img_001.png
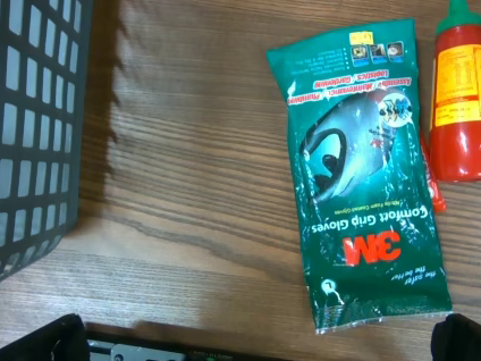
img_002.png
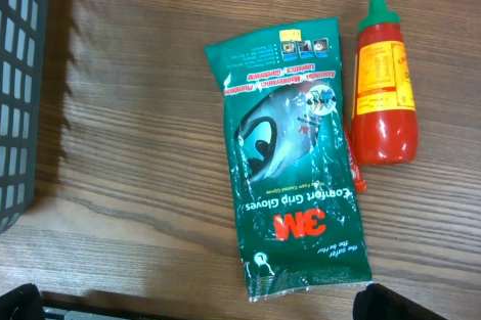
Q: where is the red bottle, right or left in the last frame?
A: right
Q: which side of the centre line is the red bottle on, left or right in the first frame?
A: right
